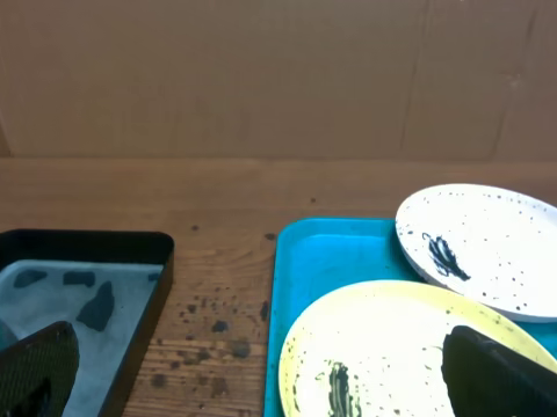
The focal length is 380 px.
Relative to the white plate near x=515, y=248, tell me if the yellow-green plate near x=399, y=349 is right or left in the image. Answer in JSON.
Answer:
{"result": "left"}
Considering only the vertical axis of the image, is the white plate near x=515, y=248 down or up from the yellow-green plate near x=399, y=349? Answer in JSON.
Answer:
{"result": "up"}
